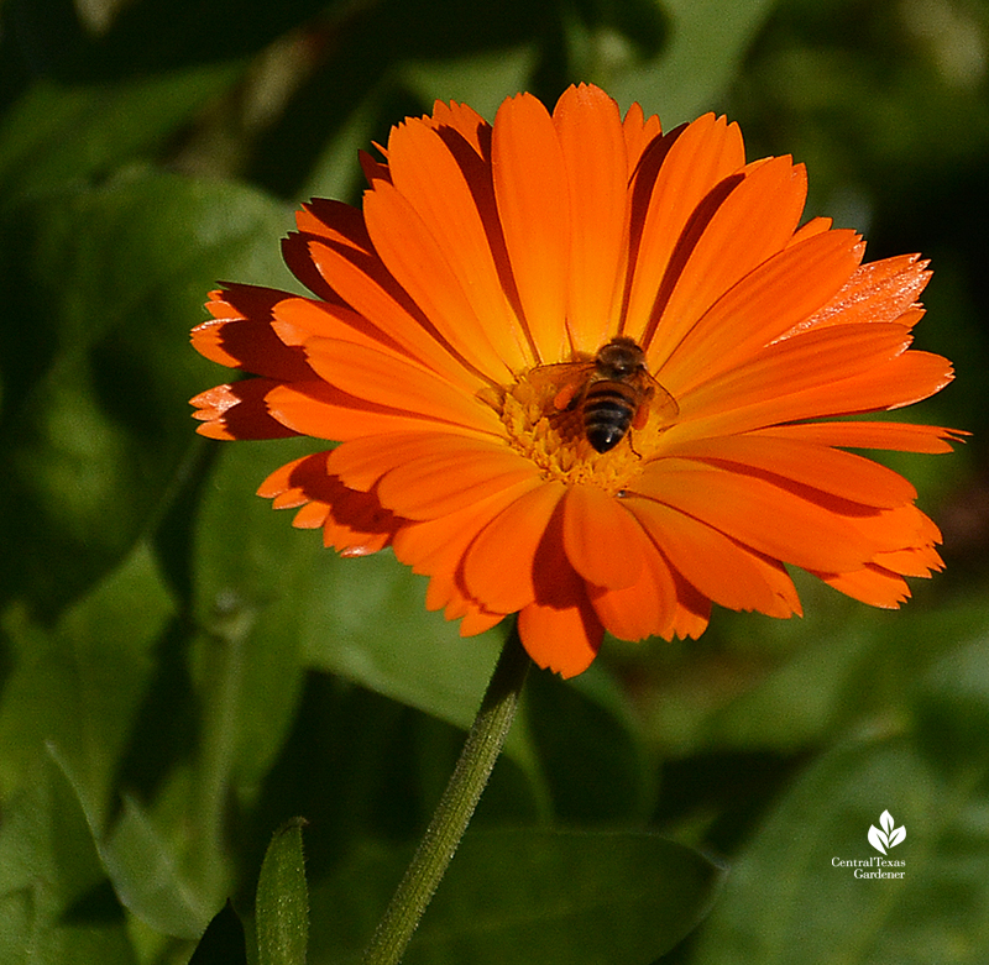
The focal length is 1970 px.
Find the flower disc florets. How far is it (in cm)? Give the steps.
Location: (570, 434)
Opposite edges: (500, 400), (644, 466)
Apparent size = √((644 - 500)² + (466 - 400)²) = 158 px
Actual size ≈ 1.6 cm
Distance from the camera = focal length × actual size / apparent size = 1970 × 1.6 / 158 = 19.9 cm
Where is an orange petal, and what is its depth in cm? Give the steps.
Location: (533, 218)
Opposite edges: (521, 94), (550, 361)
Apparent size = √((550 - 521)² + (361 - 94)²) = 269 px
Actual size ≈ 2.5 cm
Distance from the camera = focal length × actual size / apparent size = 1970 × 2.5 / 269 = 18.3 cm
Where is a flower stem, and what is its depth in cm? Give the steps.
Location: (453, 807)
Opposite edges: (383, 963), (517, 629)
Apparent size = √((517 - 383)² + (963 - 629)²) = 360 px
Actual size ≈ 2.9 cm
Distance from the camera = focal length × actual size / apparent size = 1970 × 2.9 / 360 = 15.9 cm
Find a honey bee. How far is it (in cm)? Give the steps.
Location: (612, 392)
Opposite edges: (554, 398), (665, 389)
Apparent size = √((665 - 554)² + (398 - 389)²) = 111 px
Actual size ≈ 1.1 cm
Distance from the camera = focal length × actual size / apparent size = 1970 × 1.1 / 111 = 19.5 cm
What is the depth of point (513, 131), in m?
0.17
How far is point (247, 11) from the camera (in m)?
0.23
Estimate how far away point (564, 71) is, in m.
0.26
